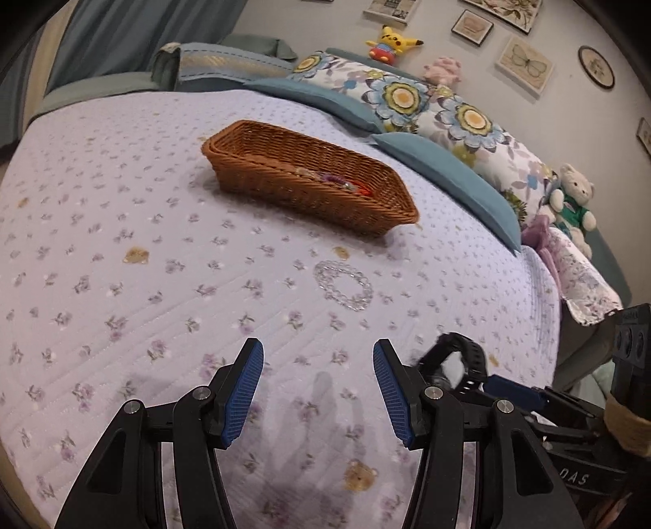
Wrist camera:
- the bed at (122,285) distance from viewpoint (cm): 14.3
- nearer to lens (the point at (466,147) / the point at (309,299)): point at (309,299)
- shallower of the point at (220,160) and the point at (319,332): point at (319,332)
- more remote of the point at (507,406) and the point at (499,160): point at (499,160)
